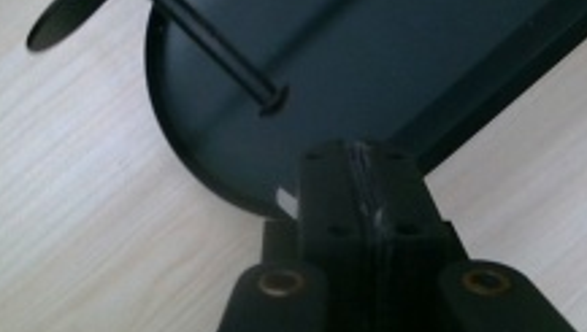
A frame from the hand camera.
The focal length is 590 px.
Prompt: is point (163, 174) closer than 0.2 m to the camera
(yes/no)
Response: no

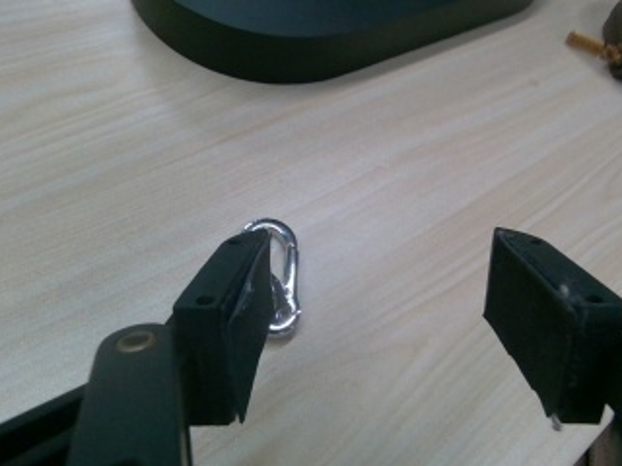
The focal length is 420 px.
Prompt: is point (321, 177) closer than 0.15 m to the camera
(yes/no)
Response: no

